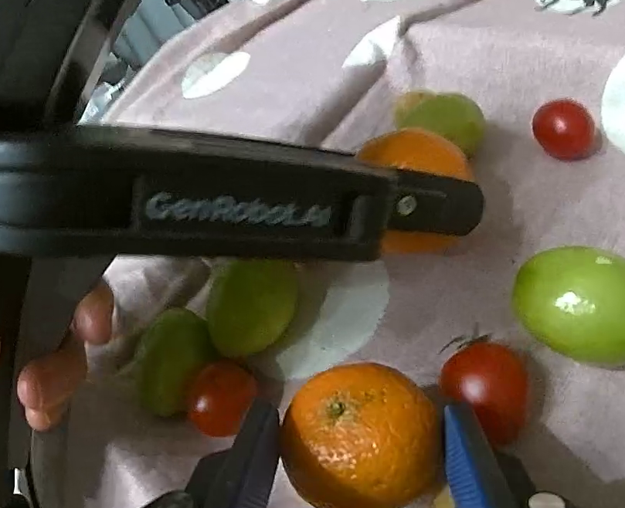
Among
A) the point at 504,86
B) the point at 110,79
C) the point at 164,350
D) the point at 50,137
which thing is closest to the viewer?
the point at 50,137

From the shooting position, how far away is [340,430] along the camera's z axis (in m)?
0.105

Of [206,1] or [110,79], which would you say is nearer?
[206,1]

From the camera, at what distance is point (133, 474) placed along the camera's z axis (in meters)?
0.145

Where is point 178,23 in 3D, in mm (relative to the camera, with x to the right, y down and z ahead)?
(-591, -987, 1802)

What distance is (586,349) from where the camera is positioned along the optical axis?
11.9 cm

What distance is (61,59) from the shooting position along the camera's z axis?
0.255 ft

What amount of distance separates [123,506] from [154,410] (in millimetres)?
43

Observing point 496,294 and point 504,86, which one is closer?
point 496,294

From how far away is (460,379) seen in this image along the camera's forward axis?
128 mm

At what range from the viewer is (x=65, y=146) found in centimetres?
6.9

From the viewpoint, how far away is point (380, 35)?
27.4cm

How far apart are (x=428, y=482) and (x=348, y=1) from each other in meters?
0.441

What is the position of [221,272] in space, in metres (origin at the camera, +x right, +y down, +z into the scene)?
(-0.038, 0.007, 0.196)

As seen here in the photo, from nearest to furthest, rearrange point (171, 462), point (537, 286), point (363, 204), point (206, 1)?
point (363, 204) < point (537, 286) < point (171, 462) < point (206, 1)

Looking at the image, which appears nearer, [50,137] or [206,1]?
[50,137]

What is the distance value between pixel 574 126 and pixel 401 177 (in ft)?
0.360

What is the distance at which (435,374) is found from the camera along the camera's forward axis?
0.516 ft

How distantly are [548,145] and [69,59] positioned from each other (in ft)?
0.629

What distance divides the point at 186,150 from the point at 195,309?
0.154m

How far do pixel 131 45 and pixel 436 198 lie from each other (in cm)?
241.9

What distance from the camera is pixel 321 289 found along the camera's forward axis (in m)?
0.206

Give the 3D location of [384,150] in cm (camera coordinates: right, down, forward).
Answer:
(2.4, -3.6, 15.9)
